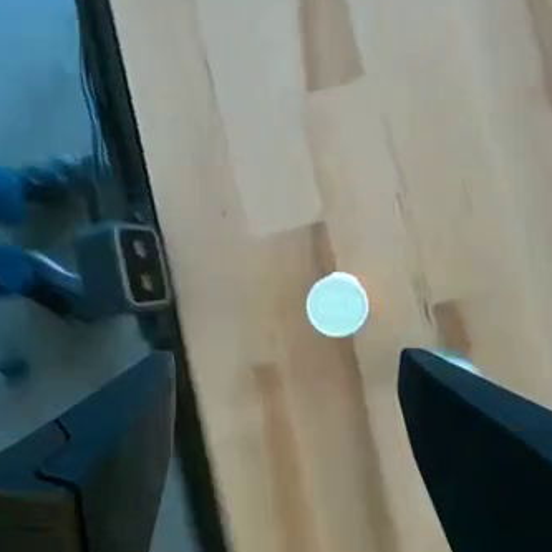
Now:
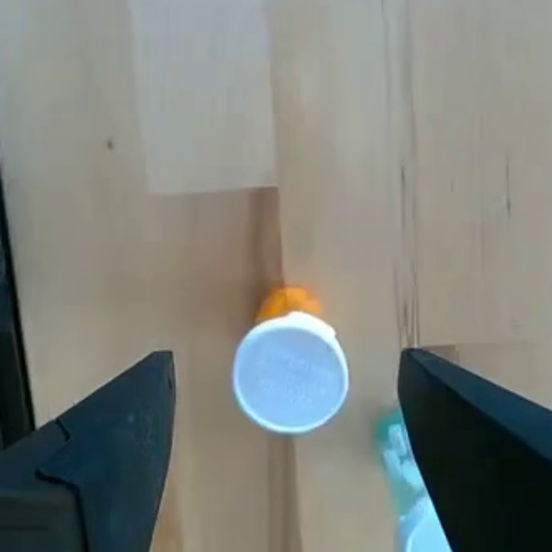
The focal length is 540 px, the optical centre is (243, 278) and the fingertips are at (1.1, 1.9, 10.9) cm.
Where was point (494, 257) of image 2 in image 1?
[469, 239]
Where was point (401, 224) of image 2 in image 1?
[404, 228]
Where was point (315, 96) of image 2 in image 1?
[339, 166]
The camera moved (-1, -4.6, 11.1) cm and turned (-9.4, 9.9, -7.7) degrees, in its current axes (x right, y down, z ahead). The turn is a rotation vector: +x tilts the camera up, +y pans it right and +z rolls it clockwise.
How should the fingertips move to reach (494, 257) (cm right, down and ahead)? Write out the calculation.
Same point in image 1: (469, 239)
Lens distortion: small
With the camera's turn undone = (469, 239) rotated by (9.4, -9.9, 7.7) degrees = (378, 177)
Disparity in x = 378 - 494 = -116 px
Pixels from centre = 378 - 243 = 135 px
Depth = (focal length × move right - pixels from centre × move ahead) / disparity = (540 × (-1) - 135 × 11.1) / (-116) = (-540 - 1498.5) / (-116) = -2038.5 / (-116) = 17.6 cm
Right of the camera = (x - centre x) × depth / focal length = (494 - 243) × 17.6 / 540 = 8.2 cm
Down from the camera = (y - centre y) × depth / focal length = (257 - 278) × 17.6 / 540 = -0.7 cm
From the fingertips = (right, down, depth) - fingertips = (8.2, -0.7, 17.6) - (1.1, 1.9, 10.9) = (7.1, -2.6, 6.7) cm
Between the fingers? no
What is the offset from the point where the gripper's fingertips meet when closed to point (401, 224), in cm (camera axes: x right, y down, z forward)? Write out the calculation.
Same point in image 1: (404, 228)
Lens distortion: small
With the camera's turn undone = (404, 228) rotated by (9.4, -9.9, 7.7) degrees = (320, 156)
Disparity in x = 320 - 401 = -81 px
Pixels from centre = 320 - 243 = 77 px
Depth = (focal length × move right - pixels from centre × move ahead) / disparity = (540 × (-1) - 77 × 11.1) / (-81) = (-540 - 854.7) / (-81) = -1394.7 / (-81) = 17.2 cm
Right of the camera = (x - centre x) × depth / focal length = (401 - 243) × 17.2 / 540 = 5.0 cm
Down from the camera = (y - centre y) × depth / focal length = (224 - 278) × 17.2 / 540 = -1.7 cm
From the fingertips = (right, down, depth) - fingertips = (5.0, -1.7, 17.2) - (1.1, 1.9, 10.9) = (3.9, -3.6, 6.3) cm
Between the fingers? no
